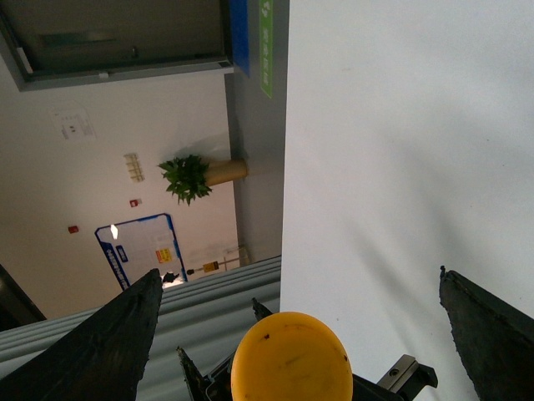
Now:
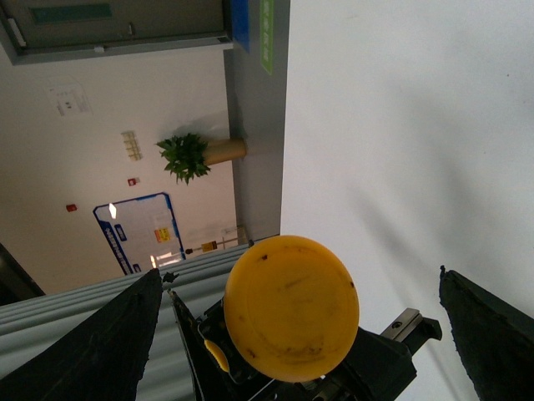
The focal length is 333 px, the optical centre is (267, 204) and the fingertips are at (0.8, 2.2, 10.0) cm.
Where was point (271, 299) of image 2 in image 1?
[273, 376]
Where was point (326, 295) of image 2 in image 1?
[322, 370]
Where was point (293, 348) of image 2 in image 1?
out of view
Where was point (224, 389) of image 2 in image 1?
out of view
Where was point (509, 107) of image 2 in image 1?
[491, 167]
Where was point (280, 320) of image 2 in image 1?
[281, 396]
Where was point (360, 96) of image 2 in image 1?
[356, 141]
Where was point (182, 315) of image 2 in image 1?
[190, 374]
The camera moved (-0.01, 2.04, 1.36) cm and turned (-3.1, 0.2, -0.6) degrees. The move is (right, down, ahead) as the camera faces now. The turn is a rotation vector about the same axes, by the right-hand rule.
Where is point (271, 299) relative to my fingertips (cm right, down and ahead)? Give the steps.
Same point in image 1: (273, 376)
Lens distortion: small
Without the rotation = (273, 376) rotated by (3.1, -0.2, 0.6) degrees = (270, 354)
Shift in y = 354 - 299 = 55 px
Pixels from centre = 354 - 204 = 150 px
Depth = (focal length * move down - pixels from centre * move ahead) / shift = (333 * 2.04 - 150 * 1.36) / 55 = (679.32 - 204) / 55 = 475.32 / 55 = 8.6 cm
Right of the camera = (x - centre x) * depth / focal length = (271 - 267) * 8.6 / 333 = 0.1 cm
Down from the camera = (y - centre y) * depth / focal length = (299 - 204) * 8.6 / 333 = 2.5 cm
Offset = (right, down, depth) - fingertips = (0.1, 2.5, 8.6) - (0.8, 2.2, 10.0) = (-0.7, 0.3, -1.4) cm
Between the fingers? yes
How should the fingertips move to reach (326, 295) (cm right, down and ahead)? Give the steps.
Same point in image 1: (322, 370)
Lens distortion: small
Without the rotation = (322, 370) rotated by (3.1, -0.2, 0.6) degrees = (318, 349)
Shift in y = 349 - 295 = 54 px
Pixels from centre = 349 - 204 = 145 px
Depth = (focal length * move down - pixels from centre * move ahead) / shift = (333 * 2.04 - 145 * 1.36) / 54 = (679.32 - 197.2) / 54 = 482.12 / 54 = 8.9 cm
Right of the camera = (x - centre x) * depth / focal length = (326 - 267) * 8.9 / 333 = 1.6 cm
Down from the camera = (y - centre y) * depth / focal length = (295 - 204) * 8.9 / 333 = 2.4 cm
Offset = (right, down, depth) - fingertips = (1.6, 2.4, 8.9) - (0.8, 2.2, 10.0) = (0.8, 0.2, -1.1) cm
Between the fingers? yes
